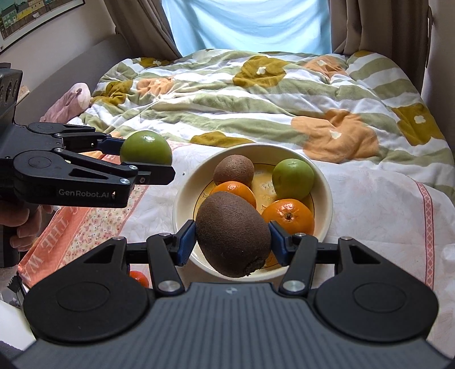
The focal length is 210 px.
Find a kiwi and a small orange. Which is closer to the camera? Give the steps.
Kiwi: pixel (233, 235), depth ≈ 11.6 cm
Small orange: pixel (237, 186), depth ≈ 24.6 cm
Depths: 11.6 < 24.6
Closer to the camera: kiwi
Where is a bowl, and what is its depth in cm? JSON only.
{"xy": [264, 155], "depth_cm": 32.2}
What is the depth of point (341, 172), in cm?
29.9
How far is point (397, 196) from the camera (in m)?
0.24
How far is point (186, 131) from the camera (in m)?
0.78
